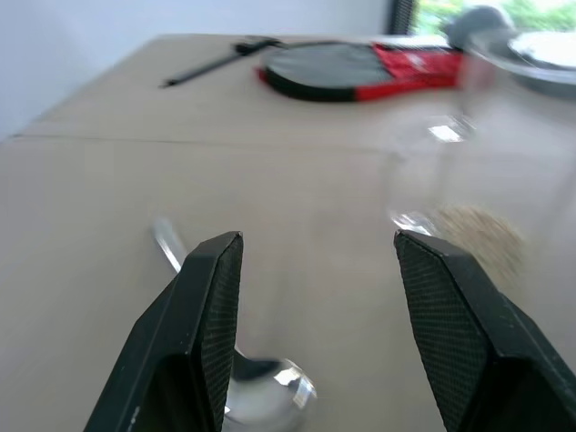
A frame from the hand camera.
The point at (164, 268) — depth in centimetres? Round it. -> 20
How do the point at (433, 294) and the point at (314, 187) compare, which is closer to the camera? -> point at (433, 294)
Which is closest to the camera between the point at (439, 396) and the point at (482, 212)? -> point at (439, 396)
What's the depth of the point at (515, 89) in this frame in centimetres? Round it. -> 39
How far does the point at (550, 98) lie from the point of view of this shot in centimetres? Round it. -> 37
